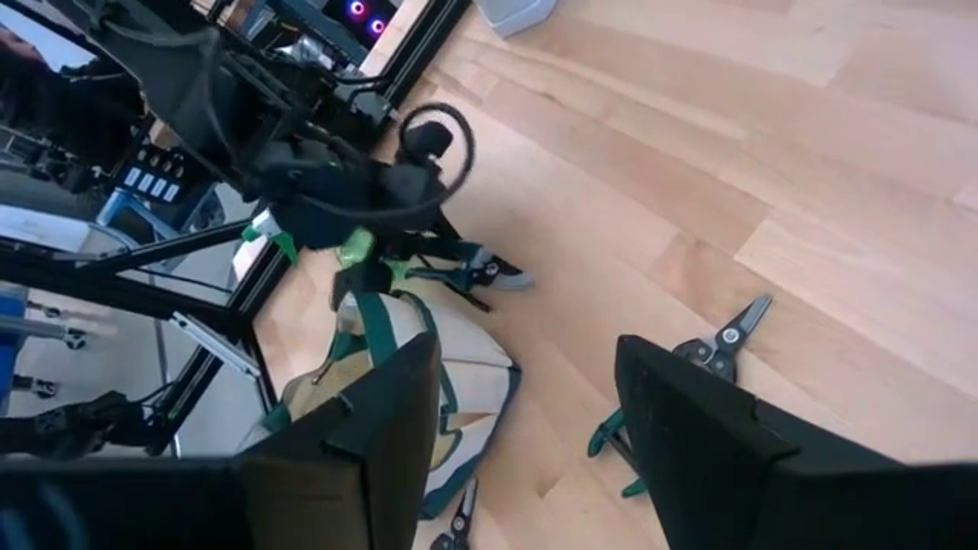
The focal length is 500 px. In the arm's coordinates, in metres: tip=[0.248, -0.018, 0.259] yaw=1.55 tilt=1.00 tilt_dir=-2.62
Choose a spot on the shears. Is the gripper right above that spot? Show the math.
Shears: pixel (477, 272)
Where the gripper would land: (784, 453)
Offset right in the image ~ -0.223 m
Offset up in the image ~ 0.176 m
Image right, in the arm's axes = (cos(yaw), sin(yaw)) = (cos(1.55), sin(1.55)) = (0.021, 1.000)
Image up, in the arm's axes = (-sin(yaw), cos(yaw)) = (-1.000, 0.021)
Move = offset right * image right + offset up * image up = -0.223 * (0.021, 1.000) + 0.176 * (-1.000, 0.021) = (-0.181, -0.219) m
Target = tip + move = (0.248, -0.018) + (-0.181, -0.219) = (0.067, -0.237) m
Distance to move = sqrt((-0.181)**2 + (-0.219)**2) = 0.284 m
Lined up (within 0.02 m)? 0.284 >= 0.02, so no
